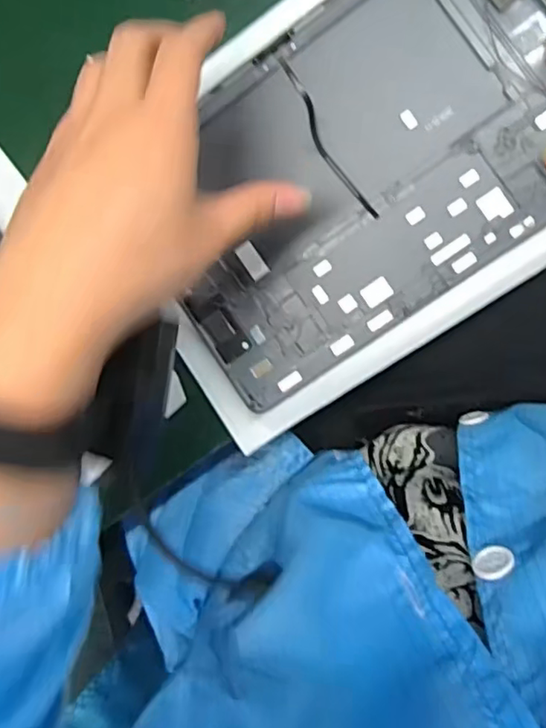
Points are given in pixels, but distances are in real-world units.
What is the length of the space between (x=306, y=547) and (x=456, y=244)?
185 millimetres

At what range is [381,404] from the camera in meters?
0.470

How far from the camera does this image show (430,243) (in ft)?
1.000

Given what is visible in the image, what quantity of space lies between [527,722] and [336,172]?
24.6 cm

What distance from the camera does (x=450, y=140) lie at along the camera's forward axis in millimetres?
289

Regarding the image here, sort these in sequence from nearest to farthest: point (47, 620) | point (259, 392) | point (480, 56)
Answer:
point (47, 620) → point (480, 56) → point (259, 392)

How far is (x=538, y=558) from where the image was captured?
0.281 metres

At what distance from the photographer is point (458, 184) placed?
0.295m

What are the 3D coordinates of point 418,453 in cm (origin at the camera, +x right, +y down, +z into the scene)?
(10.1, 5.6, 40.9)

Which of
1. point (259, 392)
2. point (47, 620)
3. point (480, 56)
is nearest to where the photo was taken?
point (47, 620)

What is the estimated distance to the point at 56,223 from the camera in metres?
0.201

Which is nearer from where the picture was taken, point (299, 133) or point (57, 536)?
point (57, 536)

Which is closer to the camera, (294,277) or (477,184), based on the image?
(477,184)

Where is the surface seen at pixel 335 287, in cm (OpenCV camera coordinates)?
(3.6, -4.6, 32.1)

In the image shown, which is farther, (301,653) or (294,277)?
(294,277)

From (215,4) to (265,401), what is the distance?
0.746ft

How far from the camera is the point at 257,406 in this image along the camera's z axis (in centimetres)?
34.2

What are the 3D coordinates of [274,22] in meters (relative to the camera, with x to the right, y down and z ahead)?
(0.001, -0.190, 0.291)

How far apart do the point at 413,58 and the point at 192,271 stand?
6.96 inches

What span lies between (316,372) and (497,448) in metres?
0.127

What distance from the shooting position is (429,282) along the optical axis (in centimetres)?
30.8

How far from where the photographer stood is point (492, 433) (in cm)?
37.5
